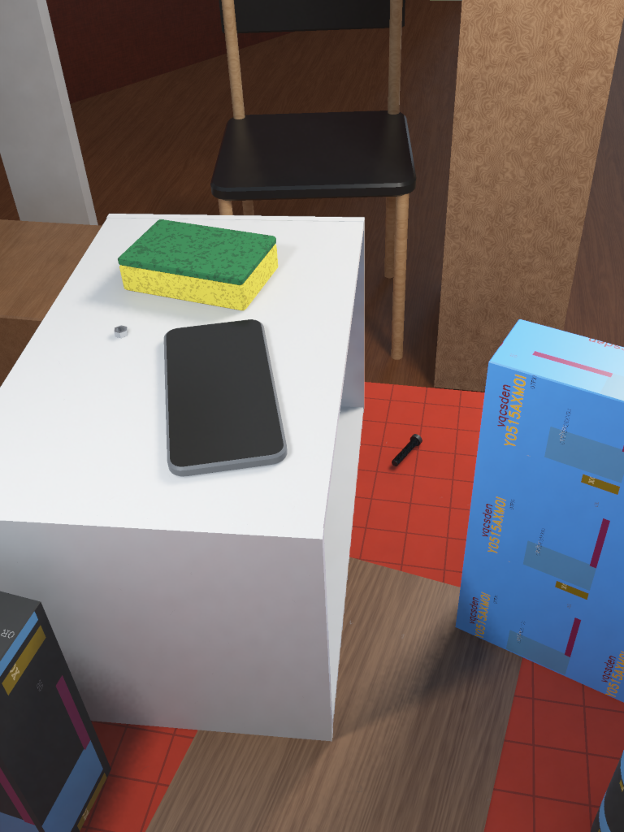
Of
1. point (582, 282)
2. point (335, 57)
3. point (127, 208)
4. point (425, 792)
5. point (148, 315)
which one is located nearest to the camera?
point (425, 792)

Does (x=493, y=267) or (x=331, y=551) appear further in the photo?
(x=493, y=267)

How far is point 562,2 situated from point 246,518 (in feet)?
4.011

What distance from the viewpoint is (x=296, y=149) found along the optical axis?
1859 millimetres

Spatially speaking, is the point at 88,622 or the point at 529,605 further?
the point at 529,605

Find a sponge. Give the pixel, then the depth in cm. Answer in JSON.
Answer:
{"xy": [199, 264], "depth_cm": 65.3}

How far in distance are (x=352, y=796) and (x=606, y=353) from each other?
35.9 cm

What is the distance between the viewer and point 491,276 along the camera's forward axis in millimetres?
1700

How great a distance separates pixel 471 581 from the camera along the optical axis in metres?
0.647

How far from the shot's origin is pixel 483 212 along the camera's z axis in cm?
161.1

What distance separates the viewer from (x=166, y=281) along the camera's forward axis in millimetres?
661

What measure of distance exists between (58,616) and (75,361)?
7.29 inches

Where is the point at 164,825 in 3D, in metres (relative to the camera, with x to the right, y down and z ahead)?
(-0.105, 0.290, 0.581)

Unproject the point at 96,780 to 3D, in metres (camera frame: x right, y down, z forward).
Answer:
(-0.156, 0.263, 0.592)

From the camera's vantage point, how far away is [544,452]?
53.1 cm

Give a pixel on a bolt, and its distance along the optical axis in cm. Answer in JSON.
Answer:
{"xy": [407, 449], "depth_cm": 85.1}

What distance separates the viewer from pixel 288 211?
2.626m

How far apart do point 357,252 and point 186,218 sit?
176 mm

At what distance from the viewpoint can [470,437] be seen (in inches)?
34.45
